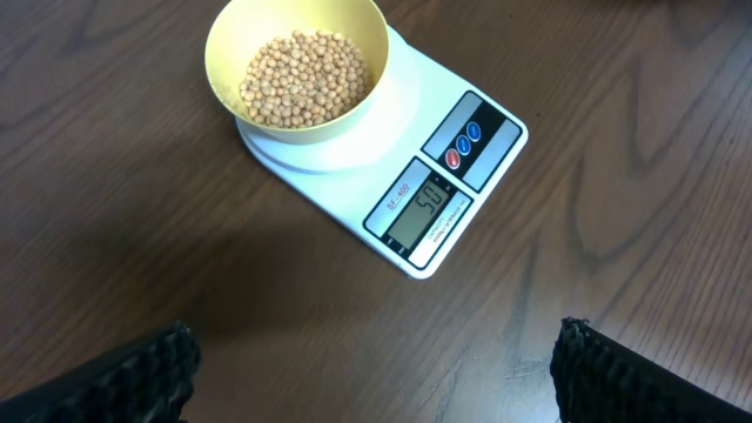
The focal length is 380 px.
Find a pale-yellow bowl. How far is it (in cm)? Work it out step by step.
Position in the image: (254, 21)
Edges: (207, 72), (383, 72)
Size in pixels = 383 - 207 = 176 px
Physical size: about 11.3 cm
Depth = focal length * physical size / size in pixels = 380 * 11.3 / 176 = 24.4 cm
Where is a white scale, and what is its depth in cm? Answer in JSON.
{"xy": [401, 178], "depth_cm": 28.2}
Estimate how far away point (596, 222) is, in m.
0.294
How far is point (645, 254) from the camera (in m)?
0.287
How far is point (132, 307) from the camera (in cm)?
27.3
